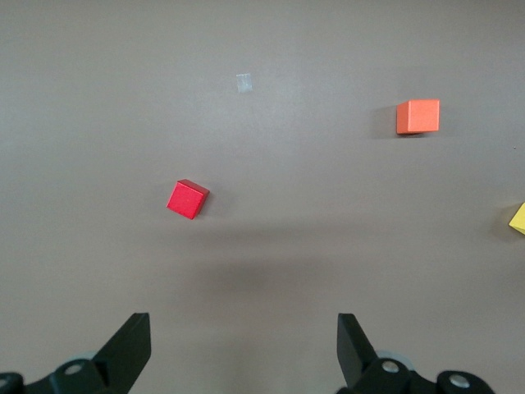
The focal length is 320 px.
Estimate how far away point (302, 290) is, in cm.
59.5
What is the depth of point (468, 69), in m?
0.538
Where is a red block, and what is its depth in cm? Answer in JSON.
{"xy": [186, 200], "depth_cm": 52.2}
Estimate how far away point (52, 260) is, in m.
0.586
